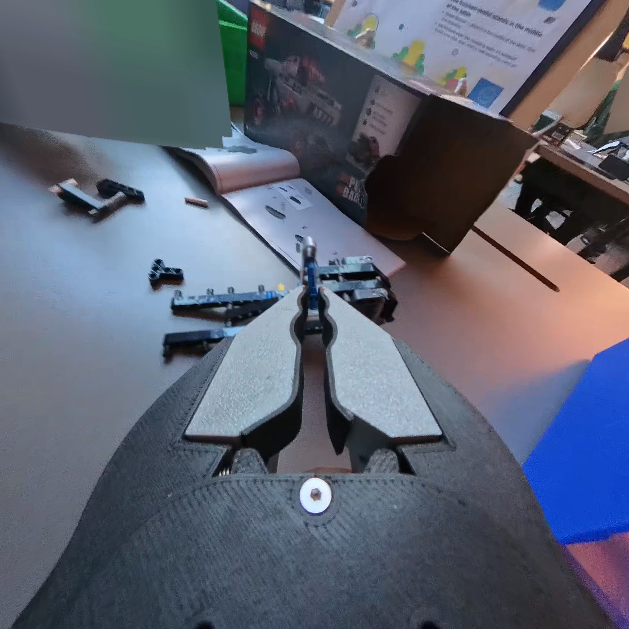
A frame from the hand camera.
the surface at (342,165) depth (from camera) = 31.4 cm
the surface at (541,240) depth value = 45.8 cm
the surface at (248,427) depth (from camera) = 6.6 cm
